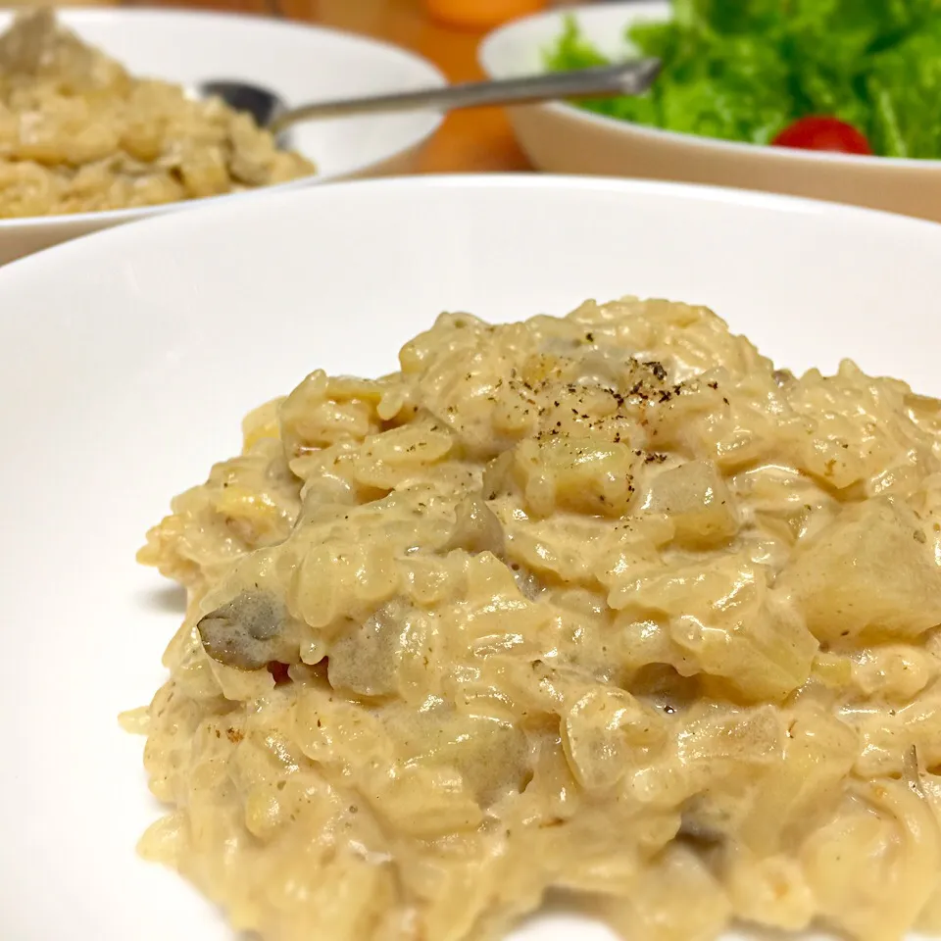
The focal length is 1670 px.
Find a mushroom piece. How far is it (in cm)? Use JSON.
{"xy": [244, 630], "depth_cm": 33.2}
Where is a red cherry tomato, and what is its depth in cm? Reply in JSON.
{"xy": [823, 136], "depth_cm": 53.8}
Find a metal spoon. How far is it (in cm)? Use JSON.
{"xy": [441, 98], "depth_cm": 53.5}
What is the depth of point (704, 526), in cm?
33.9
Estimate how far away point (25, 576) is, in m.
0.360
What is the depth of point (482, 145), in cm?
61.6
